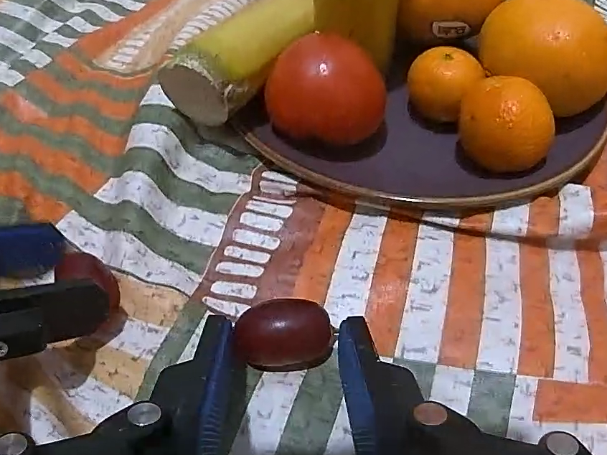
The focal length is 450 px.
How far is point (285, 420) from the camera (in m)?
0.112
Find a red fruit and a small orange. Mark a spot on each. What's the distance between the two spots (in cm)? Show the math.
Red fruit: at (323, 86), depth ≈ 15.1 cm
Small orange: at (507, 118), depth ≈ 13.7 cm
Gap in the image plane ≈ 6.5 cm
Depth gap = 15.1 - 13.7 = 1.4 cm
Distance = √(gap in the image plane² + depth gap²) = √(6.5² + 1.4²) = 6.6 cm
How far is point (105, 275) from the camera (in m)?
0.136
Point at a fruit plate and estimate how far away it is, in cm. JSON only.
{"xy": [415, 164], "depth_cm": 16.4}
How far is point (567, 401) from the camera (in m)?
0.099
